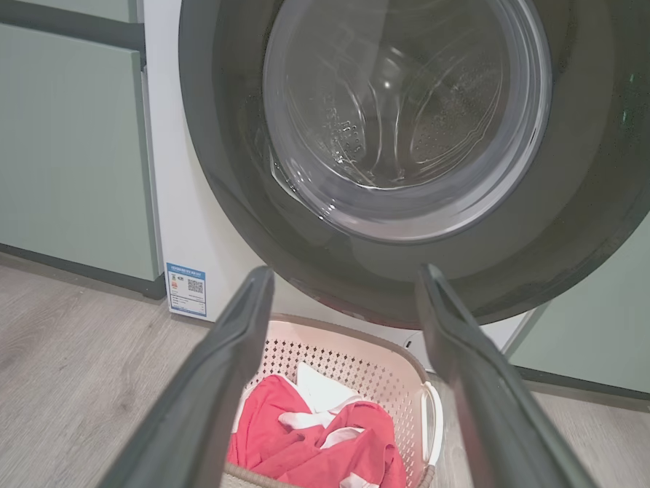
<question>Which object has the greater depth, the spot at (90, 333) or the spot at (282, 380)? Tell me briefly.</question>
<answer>The spot at (90, 333), by depth.</answer>
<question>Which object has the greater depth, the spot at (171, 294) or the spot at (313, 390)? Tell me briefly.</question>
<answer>The spot at (171, 294), by depth.</answer>
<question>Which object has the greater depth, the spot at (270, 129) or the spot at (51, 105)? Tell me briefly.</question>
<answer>The spot at (51, 105), by depth.</answer>
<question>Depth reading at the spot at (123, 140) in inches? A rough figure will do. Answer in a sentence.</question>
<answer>It's 21 in away.</answer>
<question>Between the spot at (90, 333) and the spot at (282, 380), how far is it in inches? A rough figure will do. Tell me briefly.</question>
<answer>Estimated: 15 in.</answer>
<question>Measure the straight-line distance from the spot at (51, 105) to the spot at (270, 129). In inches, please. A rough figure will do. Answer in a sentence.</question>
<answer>It's about 13 in.</answer>
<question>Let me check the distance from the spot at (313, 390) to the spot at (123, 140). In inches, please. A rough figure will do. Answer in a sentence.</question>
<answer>I'd say 19 in.</answer>
